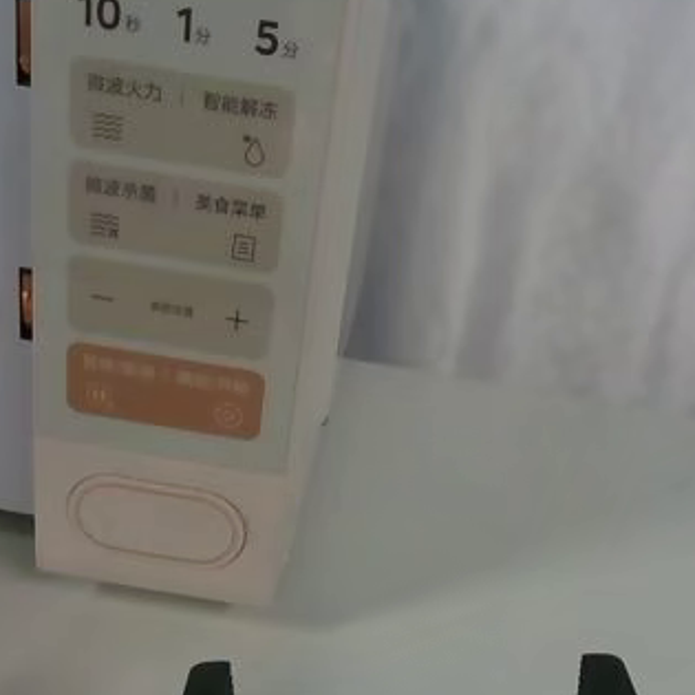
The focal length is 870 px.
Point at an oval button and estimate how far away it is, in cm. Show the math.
Location: (162, 519)
Edge pixels: (71, 508), (243, 534)
Size in pixels = sqrt((243 - 71)^2 + (534 - 508)^2) = 174 px
Real size: about 5.5 cm
Distance = focal length * real size / size in pixels = 870 * 5.5 / 174 = 27.5 cm
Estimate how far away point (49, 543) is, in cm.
28.2
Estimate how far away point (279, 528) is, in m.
0.274
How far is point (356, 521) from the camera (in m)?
0.368
